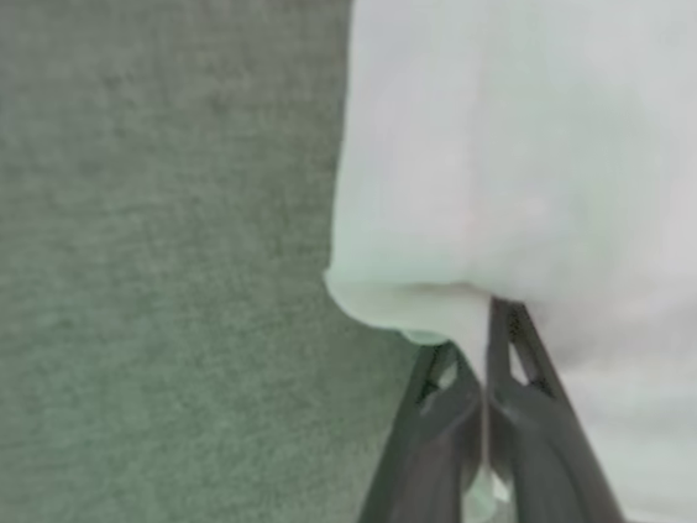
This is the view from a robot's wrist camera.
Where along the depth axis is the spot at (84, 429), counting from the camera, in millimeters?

Approximately 103 millimeters.

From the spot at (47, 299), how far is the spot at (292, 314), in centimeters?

About 3.2 centimeters.

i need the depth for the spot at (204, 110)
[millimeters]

It's about 83 millimeters away.

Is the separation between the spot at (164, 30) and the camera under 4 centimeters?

no

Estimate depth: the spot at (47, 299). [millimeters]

The camera is 94 millimeters from the spot at (47, 299).

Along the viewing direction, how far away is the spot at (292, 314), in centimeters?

Maybe 9.5 centimeters.

